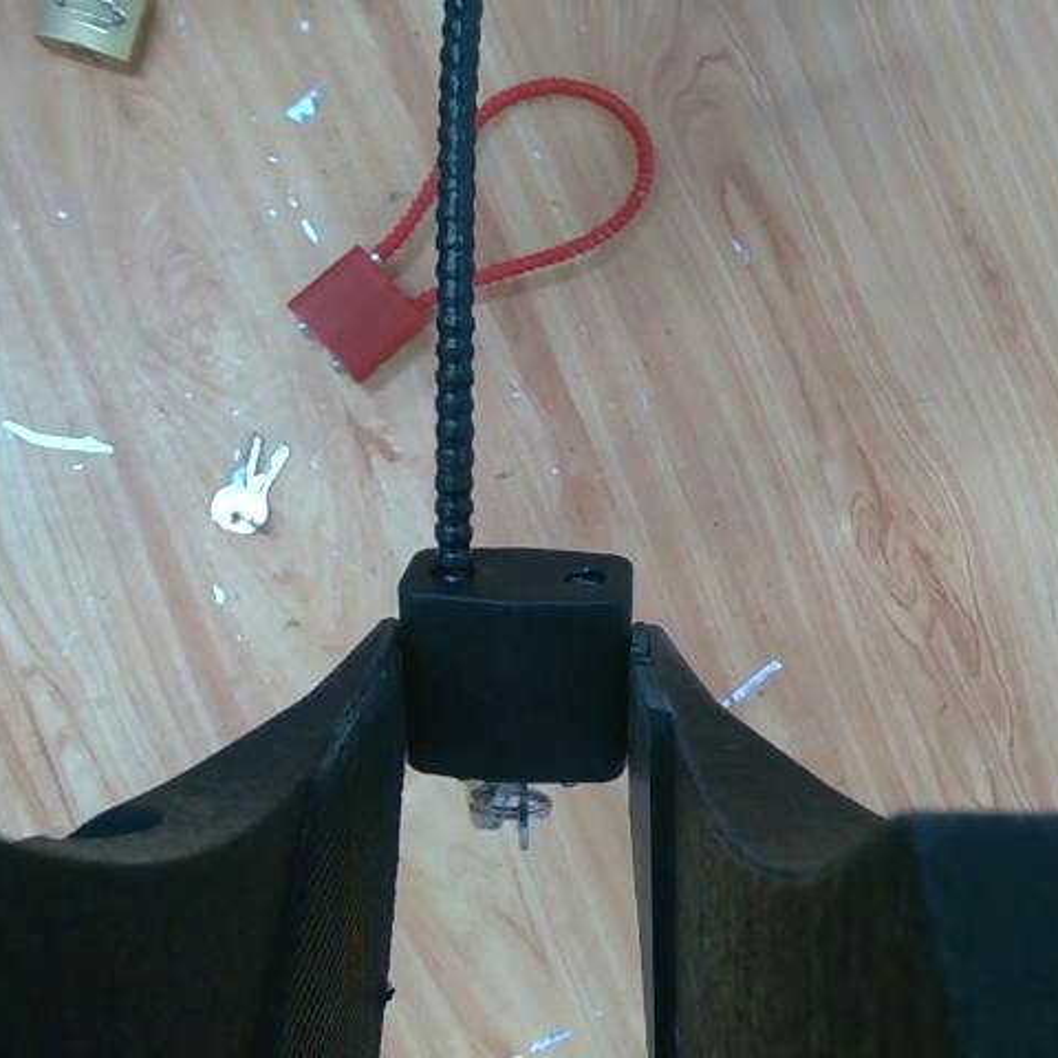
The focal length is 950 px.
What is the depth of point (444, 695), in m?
0.14
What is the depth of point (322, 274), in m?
0.30
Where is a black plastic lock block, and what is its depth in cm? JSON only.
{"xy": [512, 638], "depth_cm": 13.3}
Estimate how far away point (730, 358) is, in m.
0.34
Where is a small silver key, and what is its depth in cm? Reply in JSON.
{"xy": [239, 505], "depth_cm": 31.4}
